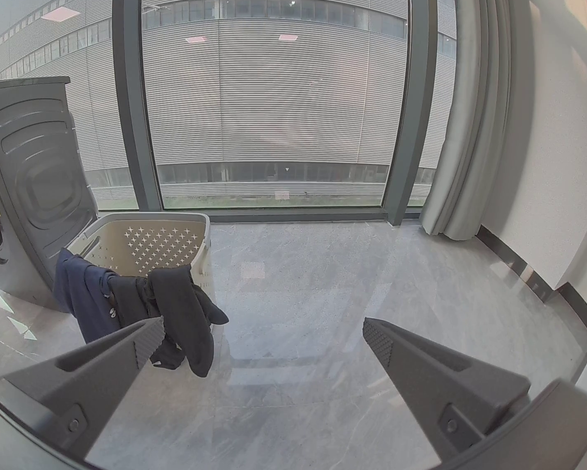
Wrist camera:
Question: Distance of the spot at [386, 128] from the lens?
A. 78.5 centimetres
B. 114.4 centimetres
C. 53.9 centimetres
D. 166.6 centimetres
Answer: B. 114.4 centimetres

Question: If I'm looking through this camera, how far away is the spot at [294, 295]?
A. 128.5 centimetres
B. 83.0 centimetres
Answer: B. 83.0 centimetres

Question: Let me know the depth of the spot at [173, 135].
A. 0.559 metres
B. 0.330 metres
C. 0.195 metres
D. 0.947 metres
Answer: D. 0.947 metres

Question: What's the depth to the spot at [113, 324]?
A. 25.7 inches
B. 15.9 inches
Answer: B. 15.9 inches

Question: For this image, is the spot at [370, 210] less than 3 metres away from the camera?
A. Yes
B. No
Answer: A. Yes

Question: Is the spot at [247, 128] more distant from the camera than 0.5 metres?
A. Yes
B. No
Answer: A. Yes

